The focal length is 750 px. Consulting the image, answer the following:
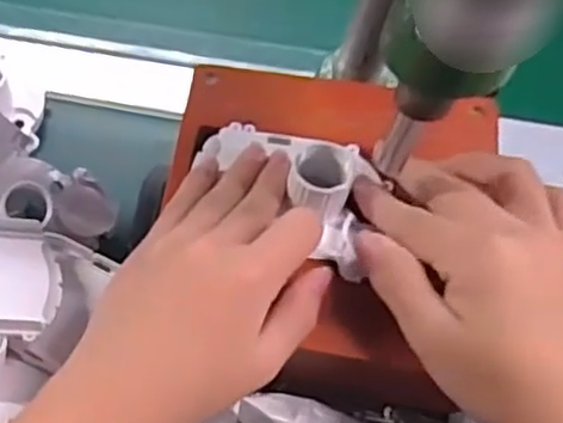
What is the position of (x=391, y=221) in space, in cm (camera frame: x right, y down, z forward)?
(4.4, 0.6, 34.3)

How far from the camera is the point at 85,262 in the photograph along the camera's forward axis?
1.246ft

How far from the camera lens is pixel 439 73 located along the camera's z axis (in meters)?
0.277

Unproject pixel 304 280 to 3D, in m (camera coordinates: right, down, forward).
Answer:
(0.008, 0.030, 0.329)

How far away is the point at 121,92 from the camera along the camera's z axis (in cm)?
49.1

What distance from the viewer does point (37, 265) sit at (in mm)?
350

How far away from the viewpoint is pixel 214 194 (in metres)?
0.344

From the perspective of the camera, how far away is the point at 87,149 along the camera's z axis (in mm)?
482

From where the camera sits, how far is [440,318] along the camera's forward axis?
0.305 m

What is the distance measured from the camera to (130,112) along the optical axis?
49.7 cm

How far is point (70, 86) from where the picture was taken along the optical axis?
0.474m

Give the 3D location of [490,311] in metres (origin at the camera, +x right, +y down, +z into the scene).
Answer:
(0.073, 0.038, 0.299)
